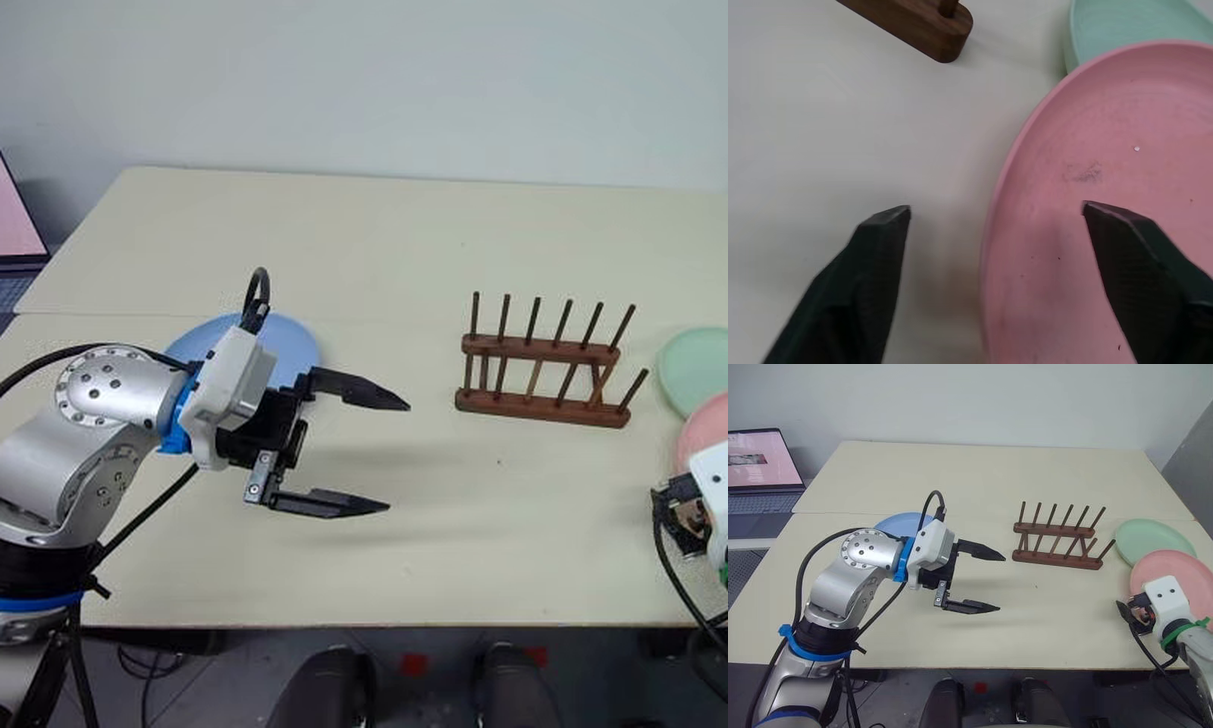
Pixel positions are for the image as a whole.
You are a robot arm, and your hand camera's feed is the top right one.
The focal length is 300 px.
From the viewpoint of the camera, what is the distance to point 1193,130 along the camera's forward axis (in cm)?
16.0

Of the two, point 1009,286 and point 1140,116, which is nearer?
point 1009,286

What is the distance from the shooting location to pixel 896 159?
127 millimetres

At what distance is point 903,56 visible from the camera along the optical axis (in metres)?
0.148

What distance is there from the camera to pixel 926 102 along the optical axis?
0.467ft

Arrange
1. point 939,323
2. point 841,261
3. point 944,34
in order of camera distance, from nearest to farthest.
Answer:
point 841,261 → point 939,323 → point 944,34

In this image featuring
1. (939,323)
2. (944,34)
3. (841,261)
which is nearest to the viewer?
(841,261)

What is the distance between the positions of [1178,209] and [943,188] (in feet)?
0.392

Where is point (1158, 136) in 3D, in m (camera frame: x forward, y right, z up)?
(0.155, 0.100, 0.024)

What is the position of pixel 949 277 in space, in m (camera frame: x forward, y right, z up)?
(0.114, -0.007, -0.036)

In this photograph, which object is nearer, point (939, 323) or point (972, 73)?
point (939, 323)

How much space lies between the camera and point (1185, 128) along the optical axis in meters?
0.159

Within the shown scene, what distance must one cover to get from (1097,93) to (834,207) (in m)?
0.125

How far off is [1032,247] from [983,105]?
74 millimetres

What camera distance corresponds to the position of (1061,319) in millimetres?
118

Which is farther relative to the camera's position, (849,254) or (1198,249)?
(1198,249)

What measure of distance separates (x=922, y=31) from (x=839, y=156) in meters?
0.075

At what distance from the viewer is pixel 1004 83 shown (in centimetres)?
16.1

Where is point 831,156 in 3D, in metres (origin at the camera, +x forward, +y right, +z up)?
(0.119, -0.054, 0.010)

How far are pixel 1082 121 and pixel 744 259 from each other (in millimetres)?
146

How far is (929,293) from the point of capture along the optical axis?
0.109 m

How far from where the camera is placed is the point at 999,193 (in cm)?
11.1

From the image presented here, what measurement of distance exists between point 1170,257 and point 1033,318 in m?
0.063
